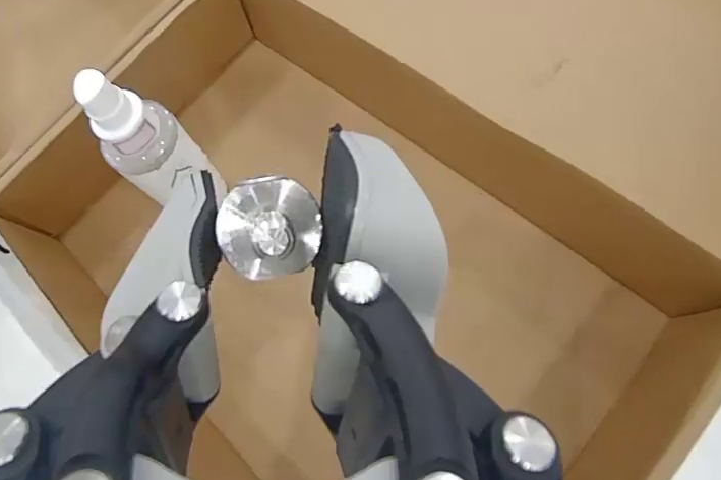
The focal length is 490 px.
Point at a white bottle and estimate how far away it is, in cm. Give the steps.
Pixel: (146, 146)
Endpoints: (116, 170), (172, 115)
Apparent span = √((172 − 116)² + (170 − 115)²) = 78 px
Real span ≈ 3.7 cm
Distance = focal length × real span ÷ apparent span = 490 × 3.7 ÷ 78 = 23.2 cm
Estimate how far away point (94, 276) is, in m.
0.32
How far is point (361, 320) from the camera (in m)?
0.08
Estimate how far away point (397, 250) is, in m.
0.10
